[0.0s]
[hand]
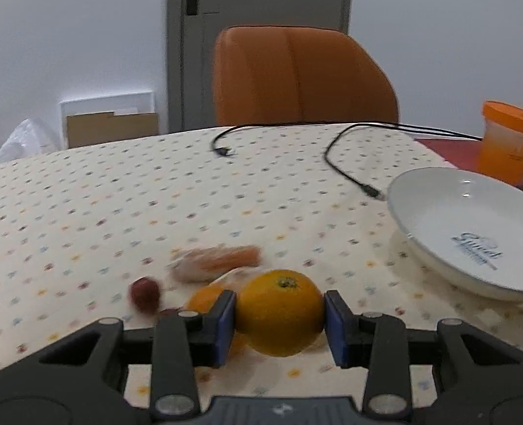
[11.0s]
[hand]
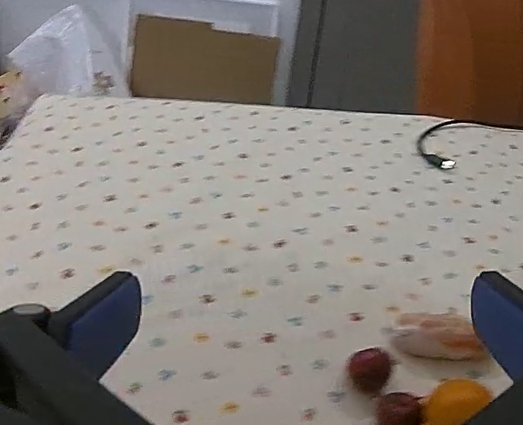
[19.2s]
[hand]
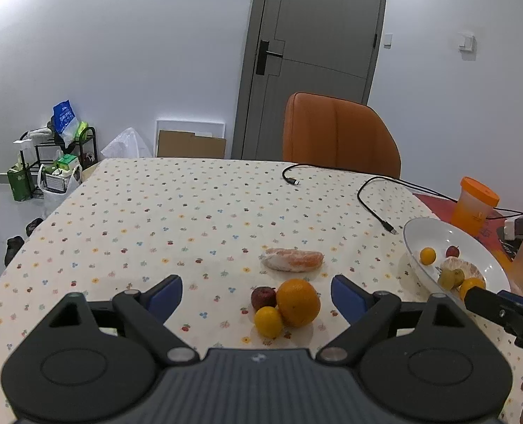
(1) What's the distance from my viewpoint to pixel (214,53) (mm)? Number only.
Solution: 1416
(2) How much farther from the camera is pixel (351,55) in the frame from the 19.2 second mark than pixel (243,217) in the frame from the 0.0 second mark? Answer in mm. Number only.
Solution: 1138
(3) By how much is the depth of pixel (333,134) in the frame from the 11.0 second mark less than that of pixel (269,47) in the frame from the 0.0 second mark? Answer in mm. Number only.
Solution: 136
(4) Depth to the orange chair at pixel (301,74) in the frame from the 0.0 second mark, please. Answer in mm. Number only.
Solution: 748
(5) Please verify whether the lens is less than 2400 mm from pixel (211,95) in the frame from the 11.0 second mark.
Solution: yes
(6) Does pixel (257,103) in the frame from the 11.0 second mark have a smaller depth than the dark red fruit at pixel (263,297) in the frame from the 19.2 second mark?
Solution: no
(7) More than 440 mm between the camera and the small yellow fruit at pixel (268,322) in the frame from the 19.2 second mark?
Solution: no
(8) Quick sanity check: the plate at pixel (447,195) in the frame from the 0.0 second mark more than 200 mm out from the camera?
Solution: yes
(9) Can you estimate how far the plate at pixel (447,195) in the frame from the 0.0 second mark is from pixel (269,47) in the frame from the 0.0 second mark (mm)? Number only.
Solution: 485
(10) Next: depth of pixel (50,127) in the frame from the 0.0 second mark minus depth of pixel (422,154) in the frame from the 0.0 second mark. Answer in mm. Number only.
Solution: 1017
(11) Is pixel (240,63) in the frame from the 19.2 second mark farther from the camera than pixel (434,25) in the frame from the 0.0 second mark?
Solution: yes
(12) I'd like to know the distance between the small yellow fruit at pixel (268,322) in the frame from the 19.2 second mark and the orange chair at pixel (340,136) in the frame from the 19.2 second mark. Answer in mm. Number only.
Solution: 687
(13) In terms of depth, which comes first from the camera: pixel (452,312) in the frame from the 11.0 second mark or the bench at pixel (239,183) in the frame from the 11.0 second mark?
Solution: pixel (452,312) in the frame from the 11.0 second mark
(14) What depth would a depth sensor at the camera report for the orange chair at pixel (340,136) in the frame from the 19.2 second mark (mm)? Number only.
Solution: 764
